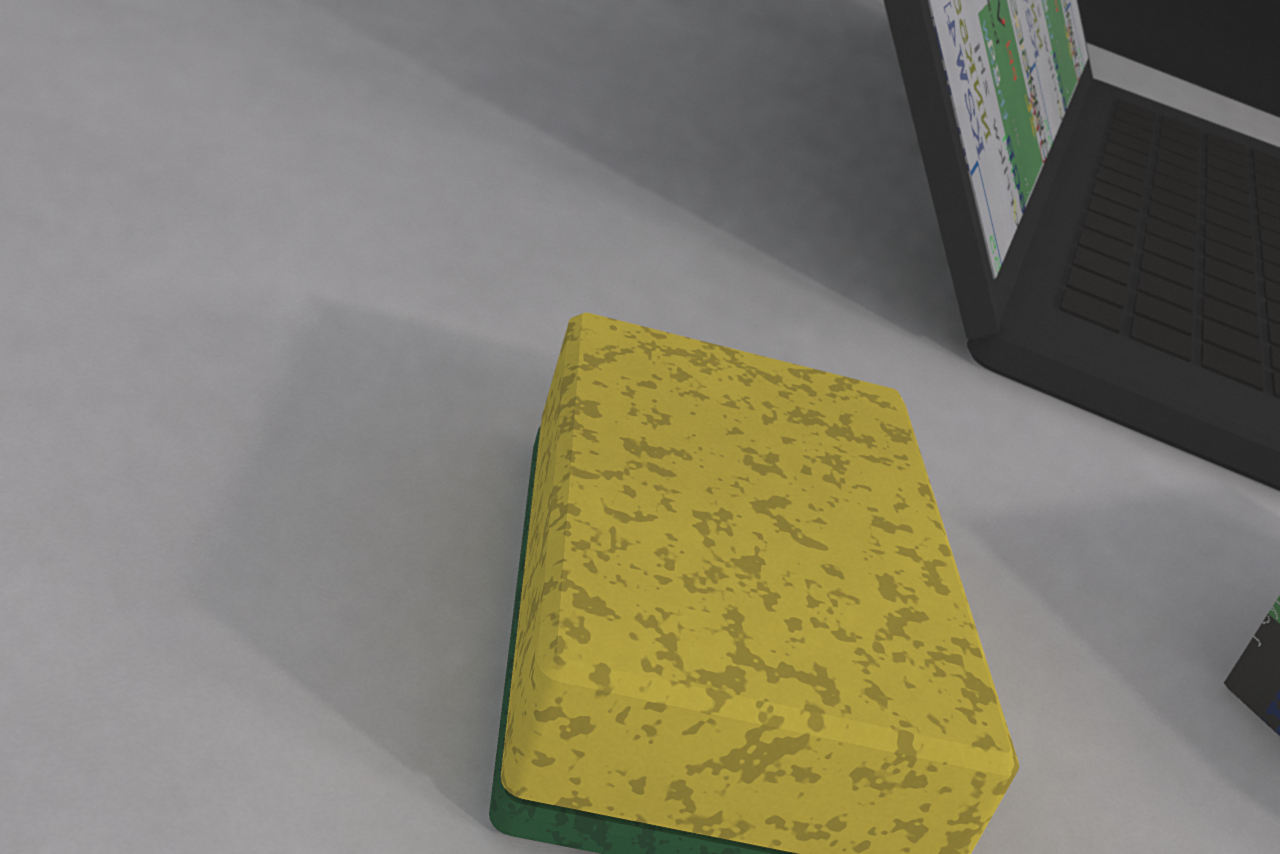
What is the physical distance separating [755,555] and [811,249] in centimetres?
20.3

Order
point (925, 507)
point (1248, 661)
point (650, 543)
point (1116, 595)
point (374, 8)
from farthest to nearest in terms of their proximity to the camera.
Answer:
point (374, 8) > point (1116, 595) > point (1248, 661) > point (925, 507) > point (650, 543)

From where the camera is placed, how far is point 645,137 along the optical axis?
1.423ft

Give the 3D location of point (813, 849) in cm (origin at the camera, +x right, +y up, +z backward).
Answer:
(2.3, -5.6, -18.8)

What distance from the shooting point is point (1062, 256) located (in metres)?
0.409

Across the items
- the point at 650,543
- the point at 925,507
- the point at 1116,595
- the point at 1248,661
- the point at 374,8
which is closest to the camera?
the point at 650,543

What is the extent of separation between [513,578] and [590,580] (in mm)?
48

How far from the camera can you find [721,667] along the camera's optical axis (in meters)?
0.181

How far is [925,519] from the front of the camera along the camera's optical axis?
8.90 inches

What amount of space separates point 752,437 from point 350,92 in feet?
0.704

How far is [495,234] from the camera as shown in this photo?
0.345 metres

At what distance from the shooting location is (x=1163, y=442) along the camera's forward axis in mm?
349

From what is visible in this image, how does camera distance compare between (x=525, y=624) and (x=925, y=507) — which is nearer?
(x=525, y=624)

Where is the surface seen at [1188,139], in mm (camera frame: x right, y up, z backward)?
(218, 114, -568)

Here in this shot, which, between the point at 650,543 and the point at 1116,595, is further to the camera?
the point at 1116,595

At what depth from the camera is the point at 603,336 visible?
0.816ft

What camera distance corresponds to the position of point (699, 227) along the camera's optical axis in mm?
385

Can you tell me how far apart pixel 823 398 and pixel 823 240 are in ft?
0.520

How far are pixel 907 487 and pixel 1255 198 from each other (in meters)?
0.354

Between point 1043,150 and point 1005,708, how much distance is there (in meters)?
0.264

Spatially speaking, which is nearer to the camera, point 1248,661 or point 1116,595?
point 1248,661

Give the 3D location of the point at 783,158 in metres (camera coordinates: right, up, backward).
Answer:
(0.045, 0.085, -0.453)

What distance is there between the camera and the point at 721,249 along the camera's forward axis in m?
0.376
